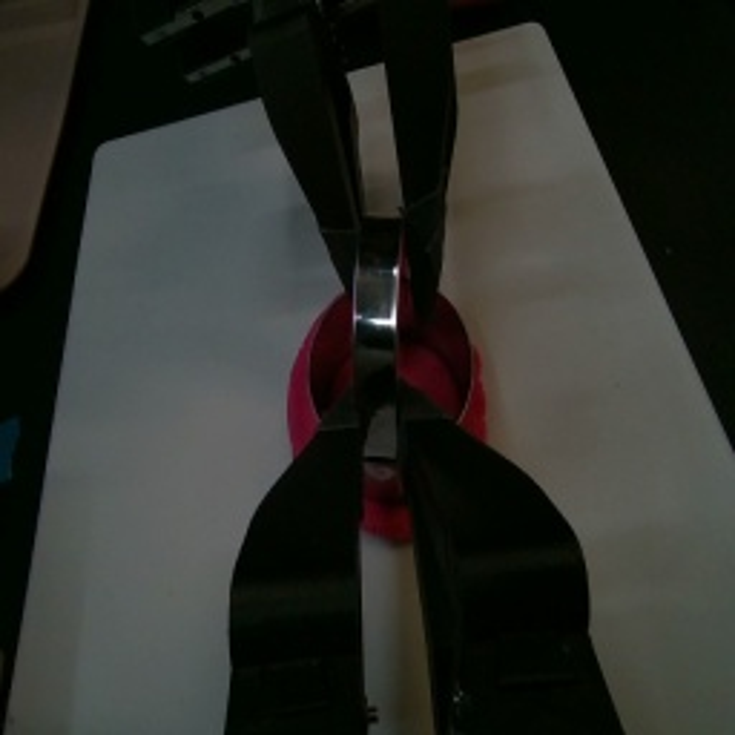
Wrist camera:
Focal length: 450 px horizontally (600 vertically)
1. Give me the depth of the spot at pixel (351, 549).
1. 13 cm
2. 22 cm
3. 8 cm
3
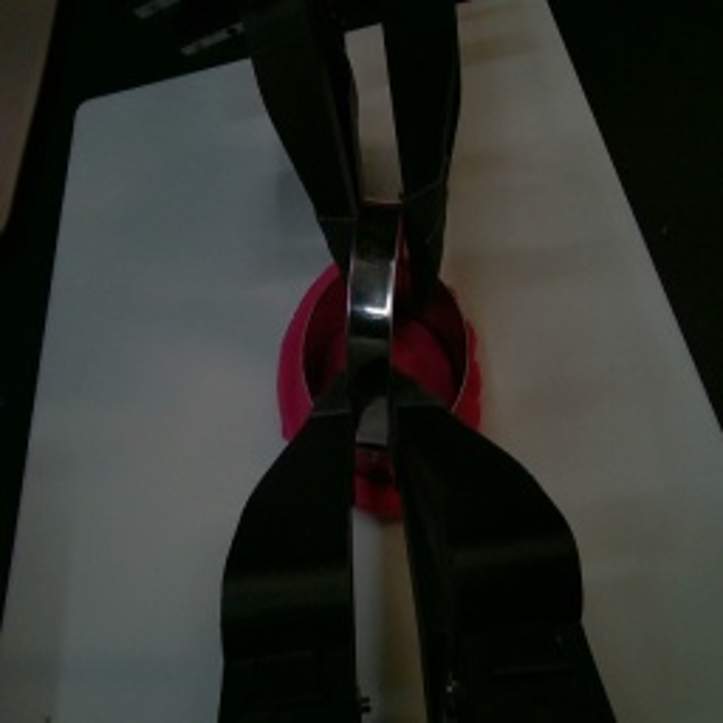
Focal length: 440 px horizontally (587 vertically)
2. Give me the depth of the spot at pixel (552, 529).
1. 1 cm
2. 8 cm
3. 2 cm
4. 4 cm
2
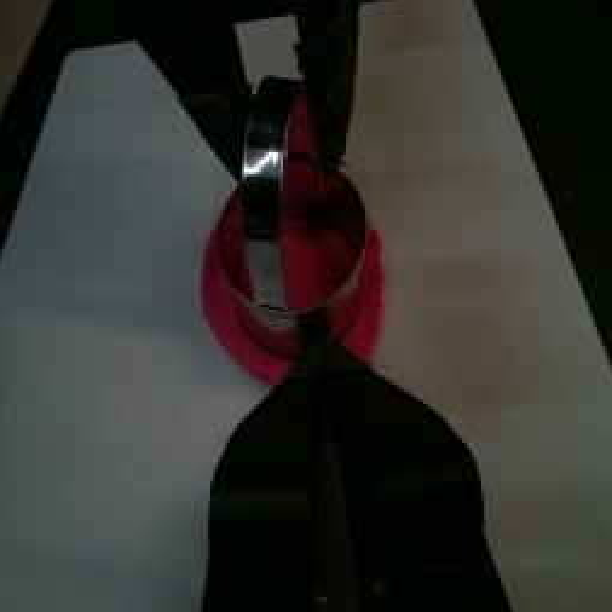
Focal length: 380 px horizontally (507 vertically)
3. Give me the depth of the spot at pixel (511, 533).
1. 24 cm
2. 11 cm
2
